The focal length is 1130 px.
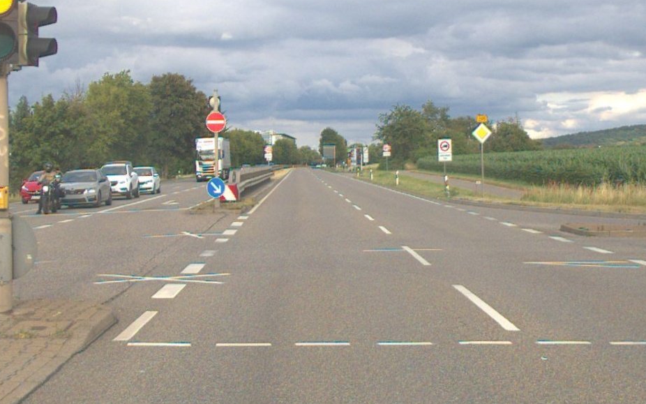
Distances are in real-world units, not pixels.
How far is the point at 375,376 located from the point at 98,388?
1.97m

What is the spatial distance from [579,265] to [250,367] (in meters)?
10.2

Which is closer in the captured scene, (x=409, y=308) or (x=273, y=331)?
(x=273, y=331)

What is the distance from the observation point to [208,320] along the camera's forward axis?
36.7ft

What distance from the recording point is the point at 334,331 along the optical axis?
414 inches

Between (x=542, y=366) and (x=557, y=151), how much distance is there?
6853 cm

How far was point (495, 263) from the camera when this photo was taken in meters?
17.9

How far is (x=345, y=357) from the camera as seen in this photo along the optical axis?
903 cm

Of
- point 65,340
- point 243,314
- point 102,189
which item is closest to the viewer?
point 65,340

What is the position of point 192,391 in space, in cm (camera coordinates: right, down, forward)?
(-89, 123, 770)

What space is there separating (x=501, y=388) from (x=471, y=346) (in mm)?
1852

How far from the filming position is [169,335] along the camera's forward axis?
33.3ft

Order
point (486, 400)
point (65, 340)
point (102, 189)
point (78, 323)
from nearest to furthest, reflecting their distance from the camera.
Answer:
point (486, 400), point (65, 340), point (78, 323), point (102, 189)

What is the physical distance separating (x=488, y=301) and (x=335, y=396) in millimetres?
5359

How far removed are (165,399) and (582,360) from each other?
343cm

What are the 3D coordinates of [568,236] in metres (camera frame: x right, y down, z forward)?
(5.40, 0.72, 24.85)

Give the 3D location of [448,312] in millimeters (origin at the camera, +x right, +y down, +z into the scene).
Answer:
(1300, 1096, 11741)

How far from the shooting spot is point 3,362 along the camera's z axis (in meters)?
8.67

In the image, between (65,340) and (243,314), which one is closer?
(65,340)

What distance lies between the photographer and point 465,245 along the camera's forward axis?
22.0 metres

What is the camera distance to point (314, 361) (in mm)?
8898

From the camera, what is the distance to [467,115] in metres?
45.7

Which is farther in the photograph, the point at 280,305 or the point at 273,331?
the point at 280,305
